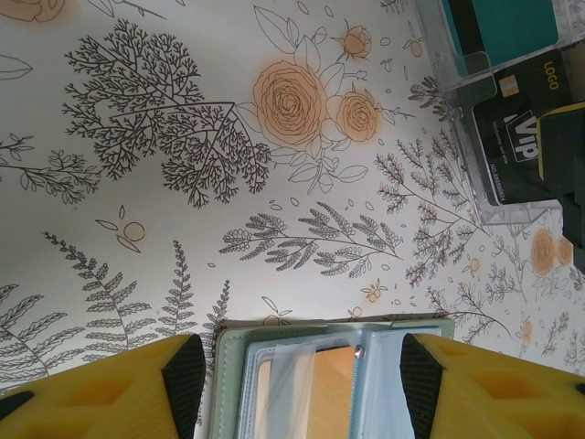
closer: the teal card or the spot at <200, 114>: spot at <200, 114>
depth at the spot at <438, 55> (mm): 223
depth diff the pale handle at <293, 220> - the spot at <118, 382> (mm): not in this picture
